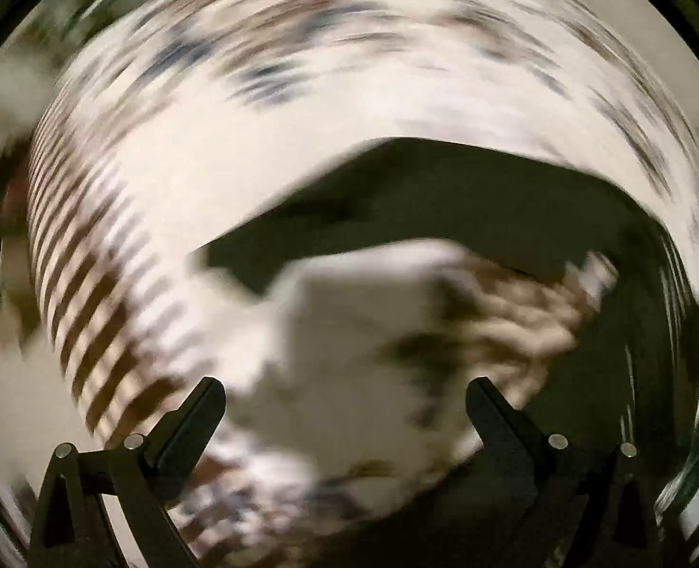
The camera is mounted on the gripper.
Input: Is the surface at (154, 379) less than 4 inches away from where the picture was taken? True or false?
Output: false
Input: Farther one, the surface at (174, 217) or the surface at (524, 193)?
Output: surface at (524, 193)
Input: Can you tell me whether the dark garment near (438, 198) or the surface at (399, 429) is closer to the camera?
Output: surface at (399, 429)
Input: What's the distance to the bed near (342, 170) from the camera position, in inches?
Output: 7.1
